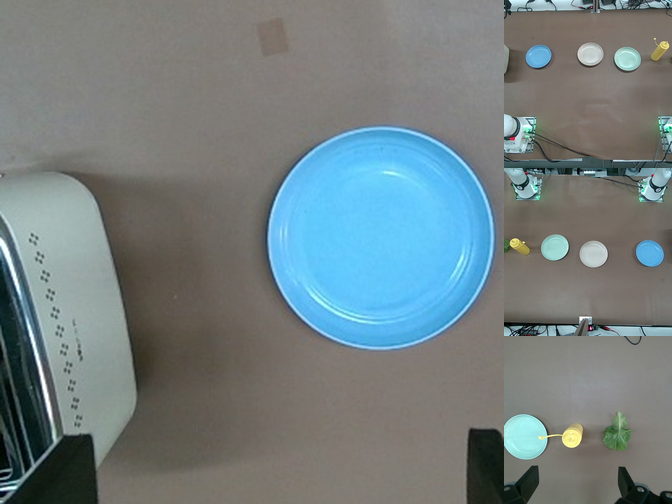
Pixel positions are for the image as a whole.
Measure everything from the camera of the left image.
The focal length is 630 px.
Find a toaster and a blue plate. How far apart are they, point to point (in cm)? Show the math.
Toaster: at (70, 282), depth ~ 45.9 cm
Blue plate: at (381, 237), depth ~ 57.0 cm
Gap in the image plane ~ 23.9 cm
Depth gap = 57.0 - 45.9 = 11.1 cm
Total distance = sqrt(gap in the image plane**2 + depth gap**2) = sqrt(23.9**2 + 11.1**2) = 26.4 cm
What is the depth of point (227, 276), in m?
0.58
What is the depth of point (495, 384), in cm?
59.5
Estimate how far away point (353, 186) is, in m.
0.56
